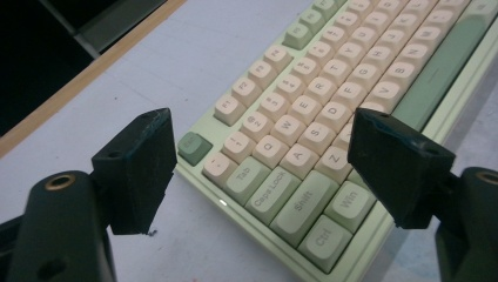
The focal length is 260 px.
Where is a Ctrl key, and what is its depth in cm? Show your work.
Pixel: (322, 246)
Opposite edges: (312, 261), (336, 225)
Size in the image = √((336 - 312)² + (261 - 225)²) = 43 px
Physical size ≈ 2.1 cm
Distance = focal length × physical size / size in the image = 260 × 2.1 / 43 = 12.7 cm
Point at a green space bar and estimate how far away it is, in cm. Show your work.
Pixel: (431, 85)
Opposite edges: (428, 60), (453, 78)
Size in the image = √((453 - 428)² + (78 - 60)²) = 31 px
Physical size ≈ 1.8 cm
Distance = focal length × physical size / size in the image = 260 × 1.8 / 31 = 15.1 cm
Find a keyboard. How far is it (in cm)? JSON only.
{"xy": [392, 56], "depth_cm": 17.3}
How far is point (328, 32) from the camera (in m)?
0.195
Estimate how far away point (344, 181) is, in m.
0.142
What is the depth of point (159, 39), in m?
0.350
